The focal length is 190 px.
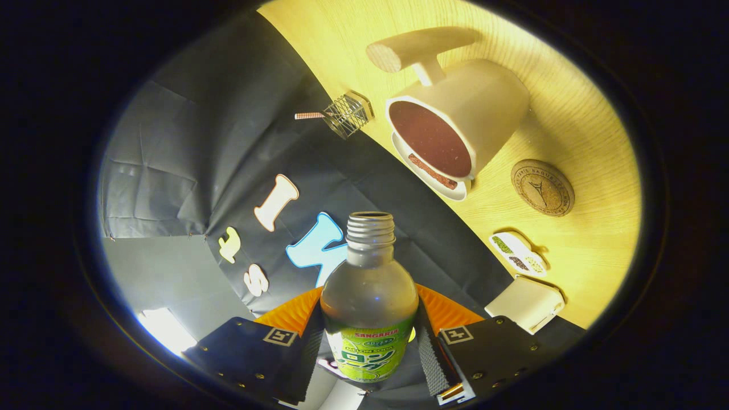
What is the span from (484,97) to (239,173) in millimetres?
1112

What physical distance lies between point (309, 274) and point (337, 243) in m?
0.205

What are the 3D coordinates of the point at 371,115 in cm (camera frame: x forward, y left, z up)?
(37.3, -0.4, 25.2)

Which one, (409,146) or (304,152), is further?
(304,152)

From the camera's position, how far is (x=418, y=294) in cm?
11.6

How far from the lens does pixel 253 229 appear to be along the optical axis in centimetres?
81.4

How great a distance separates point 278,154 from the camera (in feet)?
2.618

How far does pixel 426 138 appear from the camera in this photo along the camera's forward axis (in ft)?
0.374

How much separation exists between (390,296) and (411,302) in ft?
0.055

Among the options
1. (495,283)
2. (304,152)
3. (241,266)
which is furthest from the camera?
(241,266)

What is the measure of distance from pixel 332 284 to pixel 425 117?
132 mm

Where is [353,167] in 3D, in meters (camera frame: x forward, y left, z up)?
(0.669, 0.057, 0.189)

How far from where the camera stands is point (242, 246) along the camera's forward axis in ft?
2.751

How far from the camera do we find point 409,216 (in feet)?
1.961

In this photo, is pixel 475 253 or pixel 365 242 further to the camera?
pixel 475 253

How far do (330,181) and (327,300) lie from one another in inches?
25.10

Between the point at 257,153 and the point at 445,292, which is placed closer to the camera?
the point at 445,292

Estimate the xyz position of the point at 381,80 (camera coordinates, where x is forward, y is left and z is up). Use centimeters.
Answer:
(20.9, -1.9, 22.5)

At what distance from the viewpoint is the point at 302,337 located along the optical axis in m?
0.069

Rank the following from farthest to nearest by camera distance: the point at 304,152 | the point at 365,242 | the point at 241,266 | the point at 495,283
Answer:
the point at 241,266 → the point at 304,152 → the point at 495,283 → the point at 365,242

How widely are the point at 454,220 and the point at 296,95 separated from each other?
34.73 inches

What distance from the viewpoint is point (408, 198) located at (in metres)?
0.603

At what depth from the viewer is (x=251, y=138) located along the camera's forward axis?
2.358 ft
